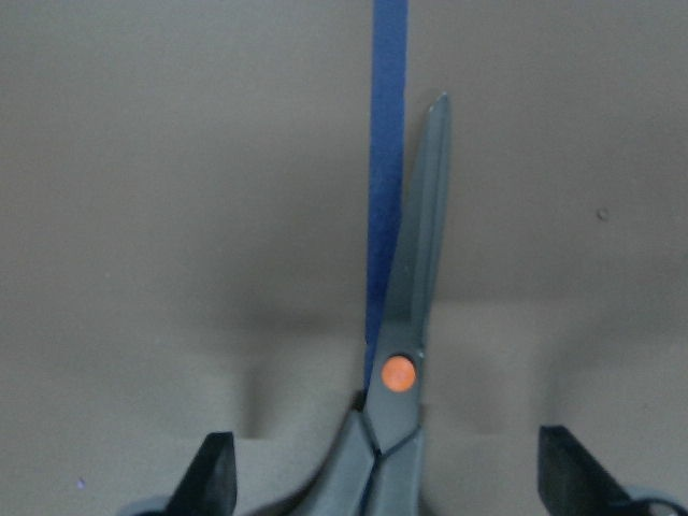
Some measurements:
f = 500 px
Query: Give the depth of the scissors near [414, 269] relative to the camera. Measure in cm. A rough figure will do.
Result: 15 centimetres
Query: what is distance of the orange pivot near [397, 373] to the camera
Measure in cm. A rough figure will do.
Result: 14 centimetres
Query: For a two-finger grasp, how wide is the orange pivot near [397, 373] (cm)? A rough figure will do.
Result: 1 centimetre
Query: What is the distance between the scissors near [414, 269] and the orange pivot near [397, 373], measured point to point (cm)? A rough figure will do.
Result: 3 centimetres
